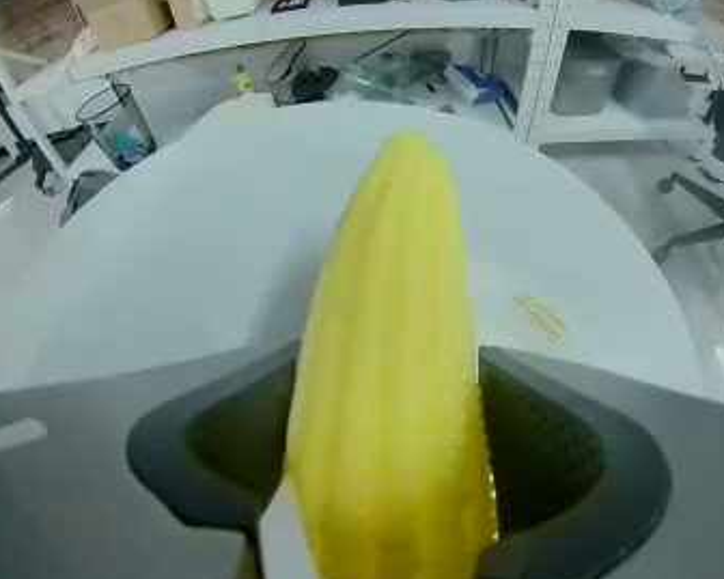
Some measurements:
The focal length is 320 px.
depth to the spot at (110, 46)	0.734 m.
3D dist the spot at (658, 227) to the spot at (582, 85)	0.571 m.
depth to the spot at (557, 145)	1.096 m.
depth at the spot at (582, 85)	0.806 m.
